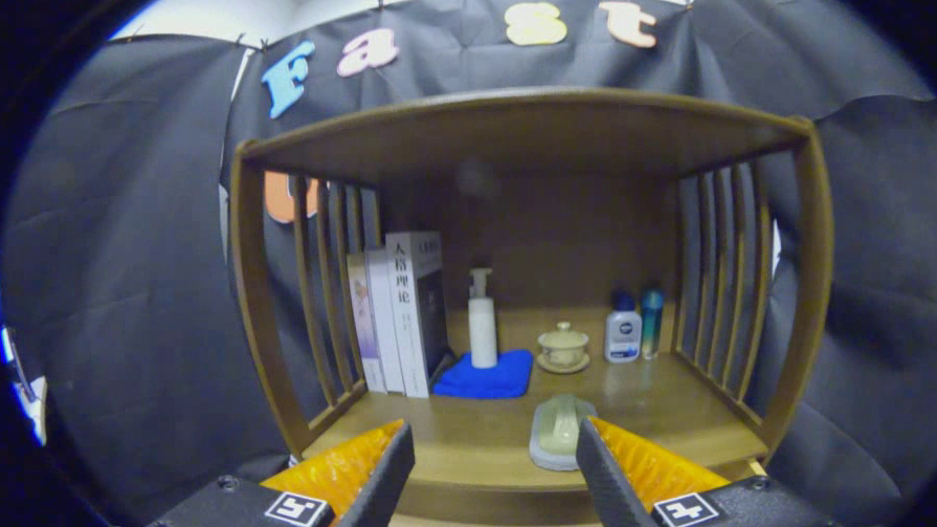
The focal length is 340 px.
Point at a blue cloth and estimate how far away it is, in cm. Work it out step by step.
Position in the image: (467, 383)
Opposite edges: (441, 378), (530, 373)
Size in the image = sqrt((530 - 441)**2 + (378 - 373)**2) = 89 px
Physical size ~ 13.3 cm
Distance = focal length * physical size / size in the image = 340 * 13.3 / 89 = 50.8 cm
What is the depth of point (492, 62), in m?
0.753
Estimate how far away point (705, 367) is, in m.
0.428
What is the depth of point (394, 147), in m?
0.298
